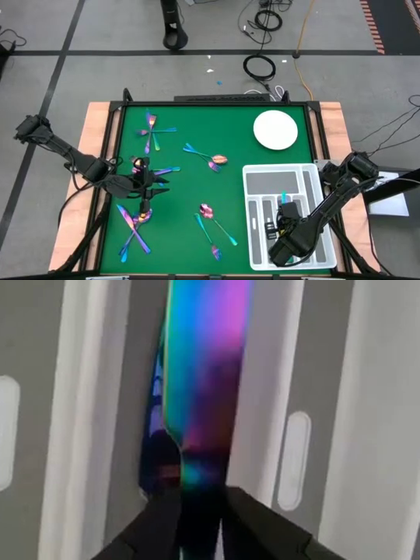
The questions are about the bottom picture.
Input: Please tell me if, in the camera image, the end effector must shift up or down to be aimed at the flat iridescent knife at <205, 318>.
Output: As shown by the wrist cam, the gripper reaches the flat iridescent knife at <205, 318> in aim by moving up.
